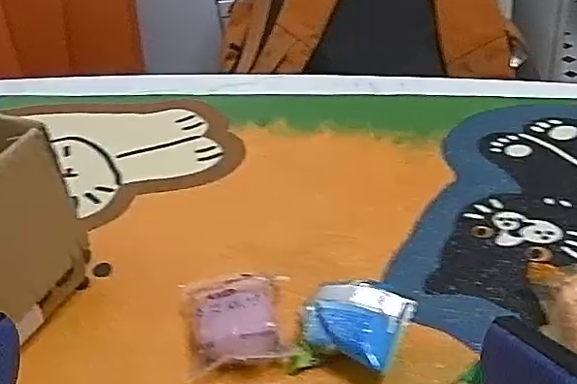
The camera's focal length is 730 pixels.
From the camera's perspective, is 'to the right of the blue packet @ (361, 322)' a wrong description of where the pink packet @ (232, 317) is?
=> Yes.
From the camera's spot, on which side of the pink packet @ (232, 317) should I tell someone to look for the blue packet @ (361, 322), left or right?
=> Right.
